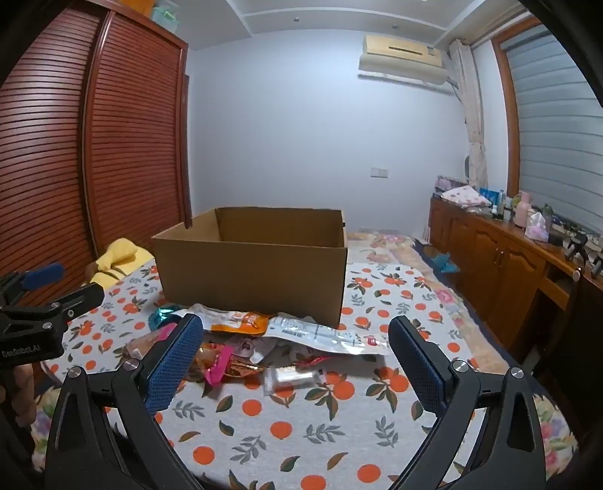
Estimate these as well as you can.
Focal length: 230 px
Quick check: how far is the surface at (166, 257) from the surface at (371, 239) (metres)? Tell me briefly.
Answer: The surface at (166, 257) and the surface at (371, 239) sit about 1.385 metres from each other.
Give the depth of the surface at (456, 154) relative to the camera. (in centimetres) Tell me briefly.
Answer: Looking through the camera, the surface at (456, 154) is about 183.5 centimetres away.
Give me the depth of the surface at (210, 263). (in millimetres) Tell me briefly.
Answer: Relative to the camera, the surface at (210, 263) sits at a depth of 322 millimetres.
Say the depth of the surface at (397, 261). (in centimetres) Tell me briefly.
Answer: Seen from the camera, the surface at (397, 261) lies at a depth of 120.6 centimetres.
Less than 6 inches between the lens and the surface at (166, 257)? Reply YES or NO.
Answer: NO
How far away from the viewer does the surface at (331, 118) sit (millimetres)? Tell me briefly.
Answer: The range from the camera to the surface at (331, 118) is 1919 millimetres.
